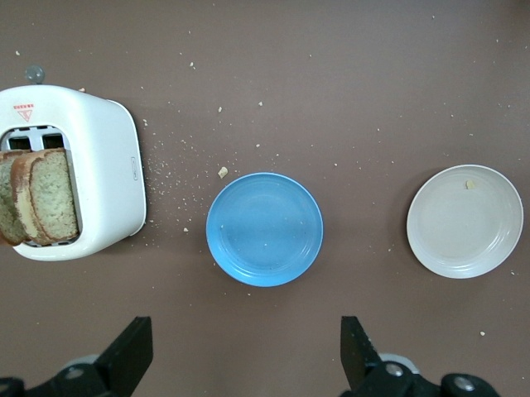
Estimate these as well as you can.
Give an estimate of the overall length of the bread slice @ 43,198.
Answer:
That's around 10.4 cm.
